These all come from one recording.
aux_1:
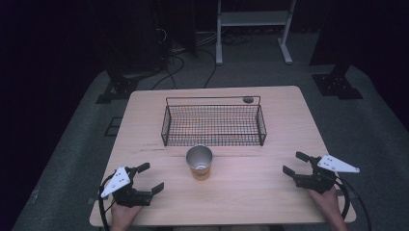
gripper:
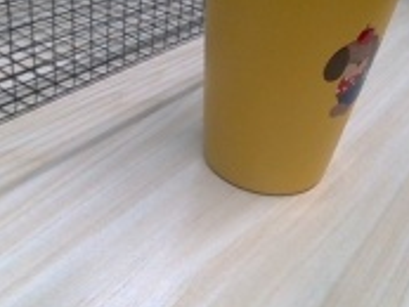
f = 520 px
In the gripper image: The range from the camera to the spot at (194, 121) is 277 millimeters.
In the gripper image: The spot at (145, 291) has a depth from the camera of 184 millimeters.
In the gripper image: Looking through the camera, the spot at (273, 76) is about 193 millimeters away.
